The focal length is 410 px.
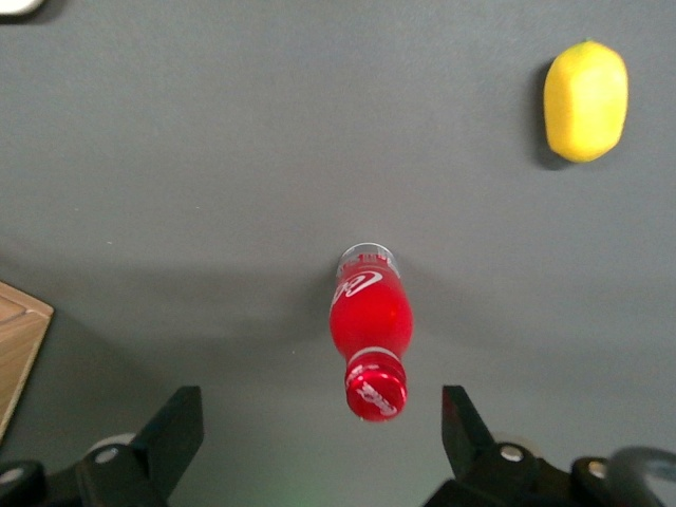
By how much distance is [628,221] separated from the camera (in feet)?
1.133

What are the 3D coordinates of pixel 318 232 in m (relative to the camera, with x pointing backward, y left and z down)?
(-0.350, 0.021, -0.018)

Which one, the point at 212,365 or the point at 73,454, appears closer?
the point at 212,365

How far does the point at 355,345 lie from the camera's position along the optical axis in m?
0.207

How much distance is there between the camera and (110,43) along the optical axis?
1.028 feet

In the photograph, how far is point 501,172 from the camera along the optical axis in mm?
336

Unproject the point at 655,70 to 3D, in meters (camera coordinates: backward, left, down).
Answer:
(-0.315, -0.244, -0.144)

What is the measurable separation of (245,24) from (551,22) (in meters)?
0.234

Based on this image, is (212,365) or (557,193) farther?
(212,365)

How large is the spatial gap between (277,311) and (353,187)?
0.427 feet

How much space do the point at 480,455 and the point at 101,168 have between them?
357mm

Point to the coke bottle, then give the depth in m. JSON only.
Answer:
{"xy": [367, 317], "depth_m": 0.216}

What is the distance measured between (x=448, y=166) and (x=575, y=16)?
14.4 centimetres

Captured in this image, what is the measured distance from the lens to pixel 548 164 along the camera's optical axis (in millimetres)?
334

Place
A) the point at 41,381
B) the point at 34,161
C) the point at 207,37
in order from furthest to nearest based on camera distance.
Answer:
the point at 41,381 → the point at 34,161 → the point at 207,37

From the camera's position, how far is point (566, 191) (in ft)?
1.114

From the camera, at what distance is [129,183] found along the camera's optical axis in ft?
1.118

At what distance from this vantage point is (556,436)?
0.399 meters
